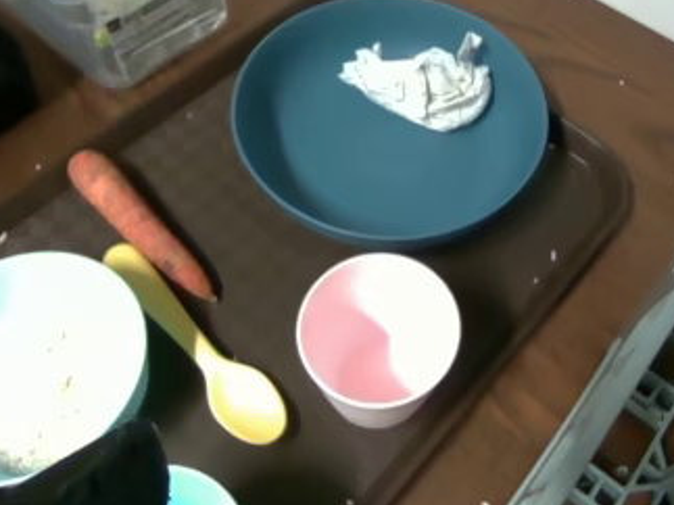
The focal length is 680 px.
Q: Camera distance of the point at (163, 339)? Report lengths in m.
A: About 0.413 m from the camera.
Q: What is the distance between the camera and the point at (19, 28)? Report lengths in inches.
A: The depth is 21.2 in.
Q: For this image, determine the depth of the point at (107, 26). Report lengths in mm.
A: Depth: 454 mm.
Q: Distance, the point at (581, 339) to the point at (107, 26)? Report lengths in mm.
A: Estimated: 358 mm.
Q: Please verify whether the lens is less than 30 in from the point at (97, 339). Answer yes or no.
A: yes
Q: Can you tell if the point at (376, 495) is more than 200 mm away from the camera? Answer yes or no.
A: yes
